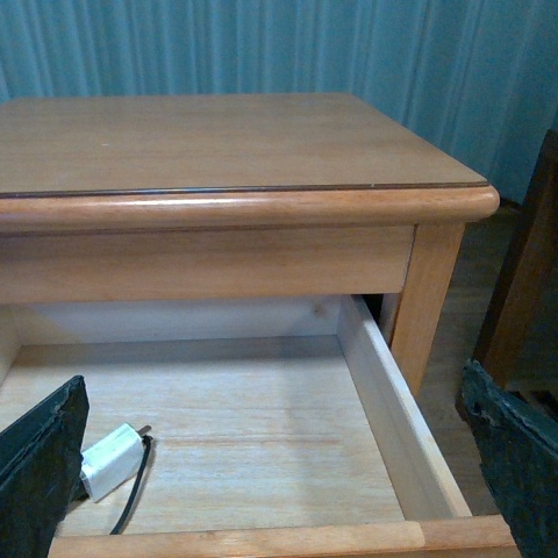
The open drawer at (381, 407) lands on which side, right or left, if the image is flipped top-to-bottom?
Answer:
Right
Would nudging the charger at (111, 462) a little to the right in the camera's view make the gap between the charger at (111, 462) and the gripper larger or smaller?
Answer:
Smaller
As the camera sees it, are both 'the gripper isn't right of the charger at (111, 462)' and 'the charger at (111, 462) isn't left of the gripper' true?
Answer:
No
